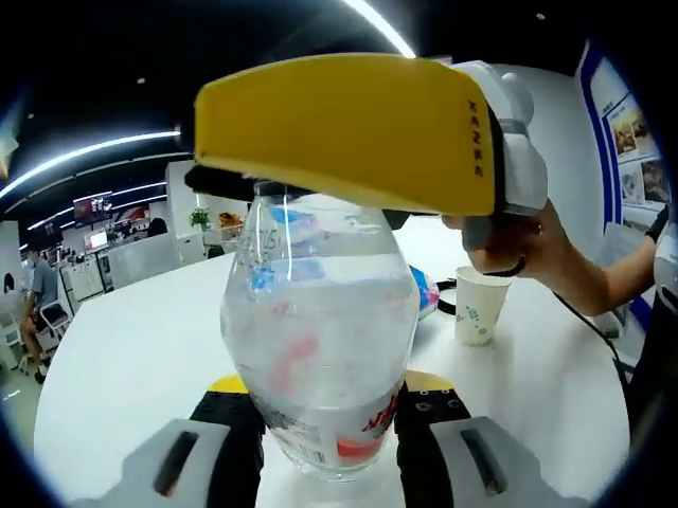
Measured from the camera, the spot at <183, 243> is eighty-eight inches away.
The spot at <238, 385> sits three inches from the camera.
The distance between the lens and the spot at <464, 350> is nine inches.
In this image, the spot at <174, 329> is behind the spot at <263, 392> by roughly nine inches.
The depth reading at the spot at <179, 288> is twenty inches.
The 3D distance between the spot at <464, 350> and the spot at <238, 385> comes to nine inches.
